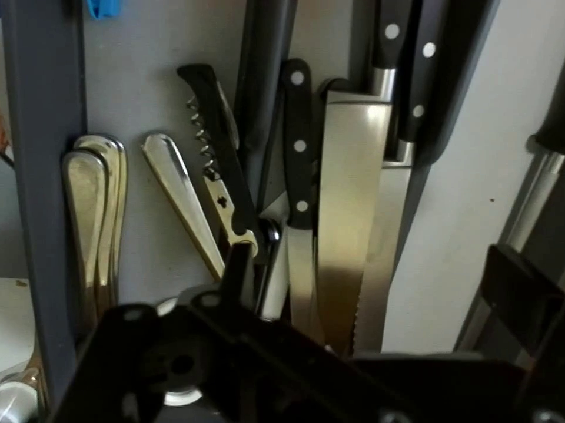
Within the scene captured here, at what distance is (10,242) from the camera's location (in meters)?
0.27

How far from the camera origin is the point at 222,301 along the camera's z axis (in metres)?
0.12

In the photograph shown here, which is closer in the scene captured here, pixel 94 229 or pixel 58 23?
pixel 58 23

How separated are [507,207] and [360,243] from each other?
11.5 cm

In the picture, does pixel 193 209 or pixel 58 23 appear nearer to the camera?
pixel 58 23

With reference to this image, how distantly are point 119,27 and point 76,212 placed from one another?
10.7cm

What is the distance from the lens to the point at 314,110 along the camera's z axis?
25.8 cm

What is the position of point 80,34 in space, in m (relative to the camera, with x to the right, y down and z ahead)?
(-0.105, -0.092, 0.226)

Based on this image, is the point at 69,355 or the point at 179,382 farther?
the point at 69,355

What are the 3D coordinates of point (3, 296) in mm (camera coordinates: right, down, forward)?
(-195, 60, 303)

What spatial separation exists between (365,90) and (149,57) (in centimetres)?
12.1

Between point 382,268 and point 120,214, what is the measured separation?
0.18 meters

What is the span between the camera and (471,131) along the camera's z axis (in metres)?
0.28

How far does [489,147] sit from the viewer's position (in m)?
0.29

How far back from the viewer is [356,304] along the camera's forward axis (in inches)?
12.22

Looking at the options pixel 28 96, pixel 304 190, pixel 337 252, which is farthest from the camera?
pixel 337 252

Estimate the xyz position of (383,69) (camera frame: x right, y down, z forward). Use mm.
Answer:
(54, -77, 233)

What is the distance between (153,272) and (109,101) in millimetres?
118

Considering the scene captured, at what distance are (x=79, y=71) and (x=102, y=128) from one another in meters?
0.03

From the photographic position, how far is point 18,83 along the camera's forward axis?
0.20 metres

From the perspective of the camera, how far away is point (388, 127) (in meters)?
0.26

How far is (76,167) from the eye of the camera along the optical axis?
0.24 m

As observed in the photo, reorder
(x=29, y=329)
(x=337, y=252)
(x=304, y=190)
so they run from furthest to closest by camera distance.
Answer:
(x=29, y=329) → (x=337, y=252) → (x=304, y=190)
